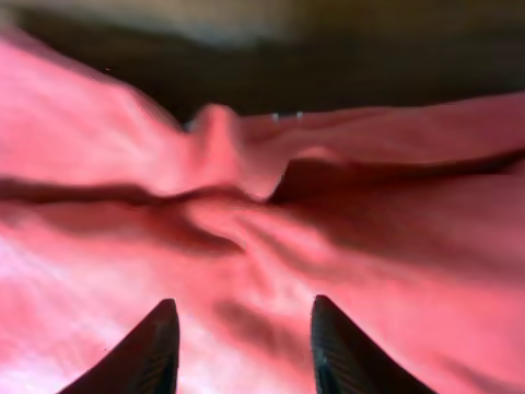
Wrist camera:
Depth-wise, along the approach, the cloth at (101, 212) lies in front of the fingers by 5.3 cm.
The lateral move that lines the hand up with the cloth is 5.7 cm to the left.
